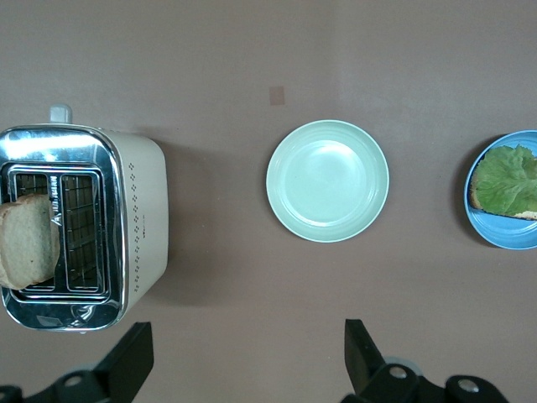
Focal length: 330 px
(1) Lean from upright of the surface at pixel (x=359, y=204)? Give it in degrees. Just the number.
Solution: 78
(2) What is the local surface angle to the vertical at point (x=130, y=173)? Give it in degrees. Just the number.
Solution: 3
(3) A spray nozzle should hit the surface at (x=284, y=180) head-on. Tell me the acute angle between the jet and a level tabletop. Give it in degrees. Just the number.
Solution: 75
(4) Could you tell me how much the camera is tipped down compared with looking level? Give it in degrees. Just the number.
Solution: 83
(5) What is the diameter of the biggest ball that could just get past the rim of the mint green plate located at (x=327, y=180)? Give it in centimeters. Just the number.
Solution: 18.4
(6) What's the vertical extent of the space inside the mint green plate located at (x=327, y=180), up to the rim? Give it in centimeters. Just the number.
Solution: 1.3
